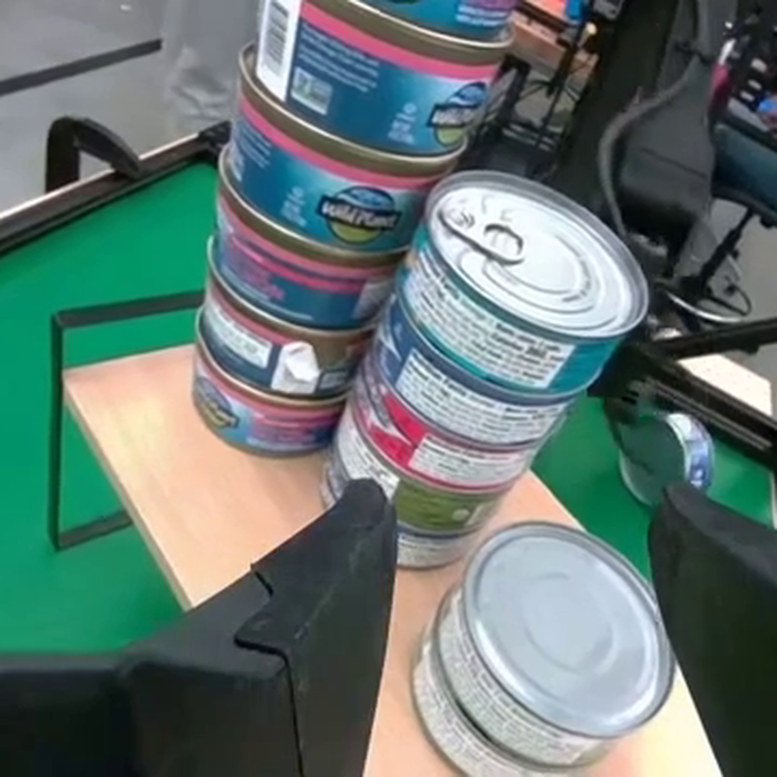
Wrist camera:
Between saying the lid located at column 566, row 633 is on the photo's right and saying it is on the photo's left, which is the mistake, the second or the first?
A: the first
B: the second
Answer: B
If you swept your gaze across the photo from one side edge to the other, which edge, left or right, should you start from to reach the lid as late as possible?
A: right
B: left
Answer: B
